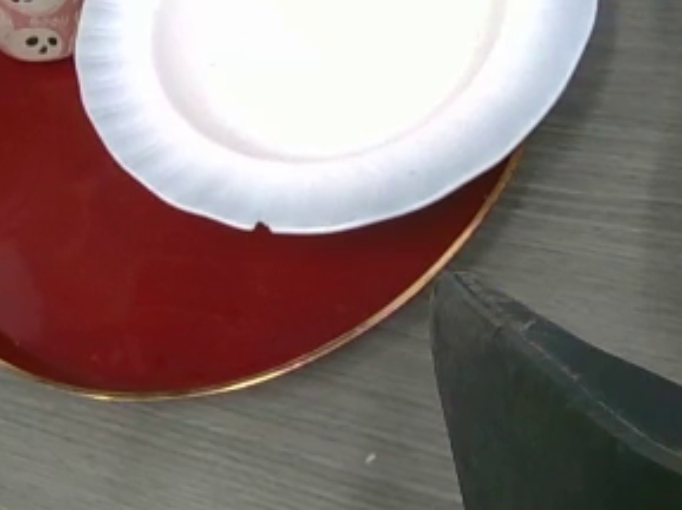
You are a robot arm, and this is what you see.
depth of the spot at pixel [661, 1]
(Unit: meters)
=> About 0.374 m from the camera.
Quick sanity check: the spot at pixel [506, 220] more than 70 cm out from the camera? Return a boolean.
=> False
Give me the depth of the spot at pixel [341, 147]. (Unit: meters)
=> Approximately 0.358 m.
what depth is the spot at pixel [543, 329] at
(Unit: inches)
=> That's 4.7 in.
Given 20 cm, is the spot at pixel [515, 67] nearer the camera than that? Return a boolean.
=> False
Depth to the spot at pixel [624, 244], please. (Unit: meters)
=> Estimated at 0.342 m.
